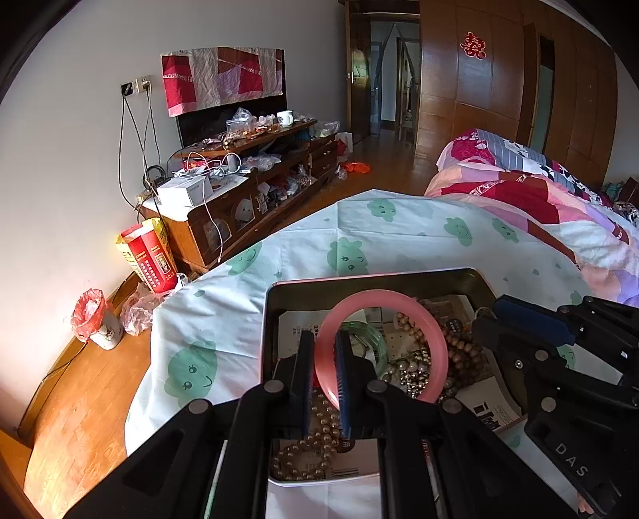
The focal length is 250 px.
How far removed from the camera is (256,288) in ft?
0.81

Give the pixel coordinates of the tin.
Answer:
[272, 315]

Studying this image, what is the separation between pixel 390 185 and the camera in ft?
6.42

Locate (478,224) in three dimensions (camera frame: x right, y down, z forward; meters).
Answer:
(0.250, -0.081, 0.330)

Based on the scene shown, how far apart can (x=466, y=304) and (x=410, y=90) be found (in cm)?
435.0

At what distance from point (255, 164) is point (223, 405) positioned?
1.26m

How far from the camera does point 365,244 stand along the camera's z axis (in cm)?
29.9

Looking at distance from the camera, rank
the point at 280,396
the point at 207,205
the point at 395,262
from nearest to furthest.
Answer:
the point at 280,396 < the point at 395,262 < the point at 207,205

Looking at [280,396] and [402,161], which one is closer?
[280,396]

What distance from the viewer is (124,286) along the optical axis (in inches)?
39.43

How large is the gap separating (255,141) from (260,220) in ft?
1.44

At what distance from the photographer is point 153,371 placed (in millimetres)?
162

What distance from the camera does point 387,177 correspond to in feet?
6.81

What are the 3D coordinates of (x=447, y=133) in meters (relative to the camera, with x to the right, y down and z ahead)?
(1.443, -1.635, 2.211)

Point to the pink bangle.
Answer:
(433, 338)

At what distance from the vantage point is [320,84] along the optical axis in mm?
1866

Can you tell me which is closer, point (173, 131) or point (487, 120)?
point (173, 131)

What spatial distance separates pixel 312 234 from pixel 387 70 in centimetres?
498.5

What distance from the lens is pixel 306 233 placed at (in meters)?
0.31
